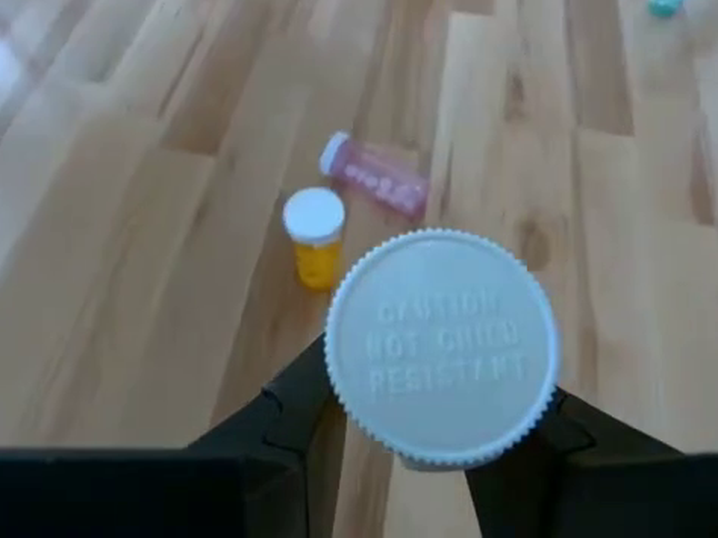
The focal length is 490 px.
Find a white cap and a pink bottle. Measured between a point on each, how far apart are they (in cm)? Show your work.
White cap: at (443, 340), depth ≈ 6.0 cm
Pink bottle: at (385, 179), depth ≈ 29.5 cm
Gap across the image ≈ 6.3 cm
Depth gap = 29.5 - 6.0 = 23.5 cm
Straight-line distance = √(gap across the image² + depth gap²) = √(6.3² + 23.5²) = 24.3 cm
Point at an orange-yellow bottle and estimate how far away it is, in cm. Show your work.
Location: (315, 206)
Edge pixels: (291, 239), (340, 239)
Size in the image = 340 - 291 = 49 px
Actual size ≈ 2.1 cm
Distance from the camera = focal length · actual size / size in the image = 490 · 2.1 / 49 = 21.0 cm
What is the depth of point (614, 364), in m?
0.26
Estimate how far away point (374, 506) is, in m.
0.22
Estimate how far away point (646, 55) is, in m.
0.37
